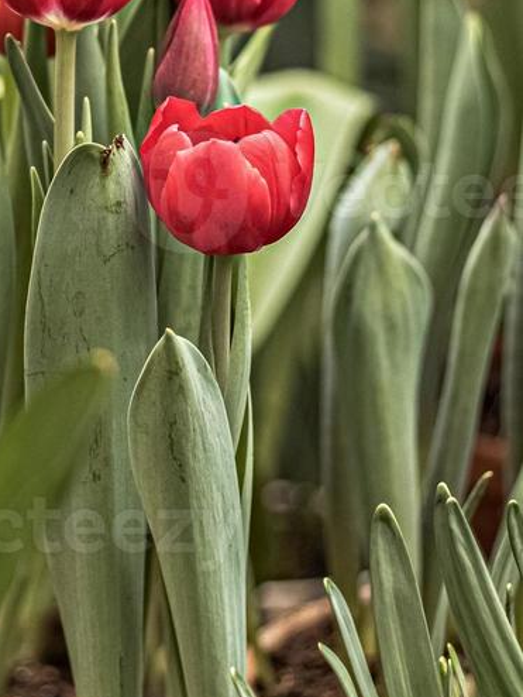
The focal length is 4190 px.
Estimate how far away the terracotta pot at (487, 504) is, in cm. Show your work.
Endpoints: (488, 435), (488, 555)
True span ≈ 5.1 cm
Span in pixels = 555 - 435 = 120 px
Distance from the camera = focal length · true span / span in pixels = 4190 · 5.1 / 120 = 178.1 cm
